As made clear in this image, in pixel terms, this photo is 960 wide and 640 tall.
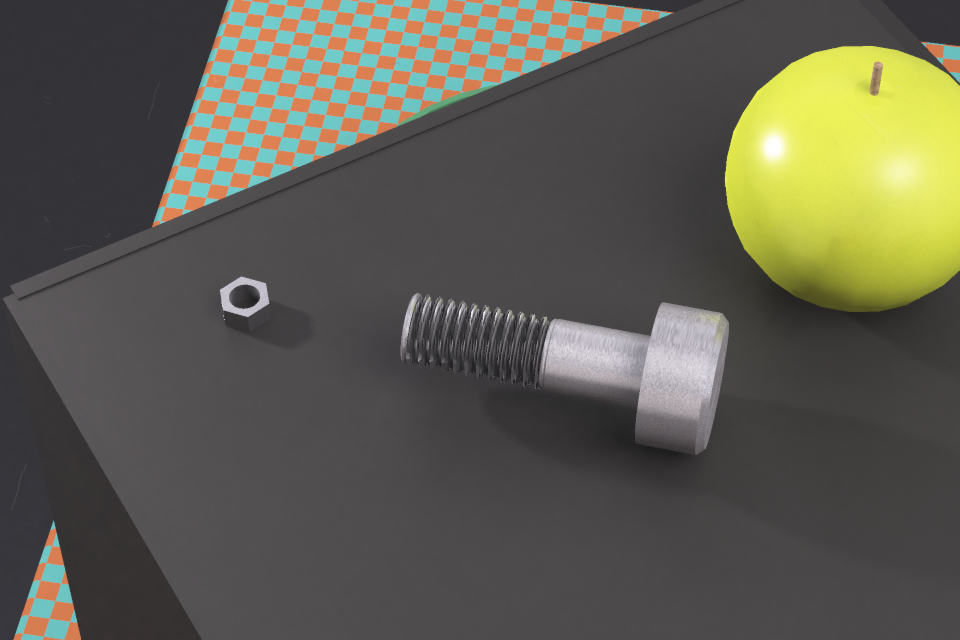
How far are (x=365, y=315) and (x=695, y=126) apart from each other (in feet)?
0.391

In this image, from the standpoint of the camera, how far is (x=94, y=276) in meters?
0.740

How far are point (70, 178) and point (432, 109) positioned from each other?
0.911m

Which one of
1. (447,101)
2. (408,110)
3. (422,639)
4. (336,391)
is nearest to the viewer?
(422,639)

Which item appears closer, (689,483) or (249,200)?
(689,483)

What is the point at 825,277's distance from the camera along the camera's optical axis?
2.281 feet

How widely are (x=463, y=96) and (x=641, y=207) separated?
41.9 cm

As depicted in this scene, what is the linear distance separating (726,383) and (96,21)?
1.488m

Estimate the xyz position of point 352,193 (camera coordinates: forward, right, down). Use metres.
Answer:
(0.759, -0.037, -0.037)

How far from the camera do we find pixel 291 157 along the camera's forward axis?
1219 millimetres

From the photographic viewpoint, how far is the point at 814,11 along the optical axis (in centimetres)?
80.5

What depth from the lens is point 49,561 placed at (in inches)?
42.44

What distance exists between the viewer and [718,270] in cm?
74.0

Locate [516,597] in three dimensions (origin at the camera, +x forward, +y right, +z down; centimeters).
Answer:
(67.1, 0.9, 7.1)

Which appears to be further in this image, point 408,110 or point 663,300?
point 408,110

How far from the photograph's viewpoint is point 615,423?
0.706 metres

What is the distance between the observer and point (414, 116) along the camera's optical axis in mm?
1158
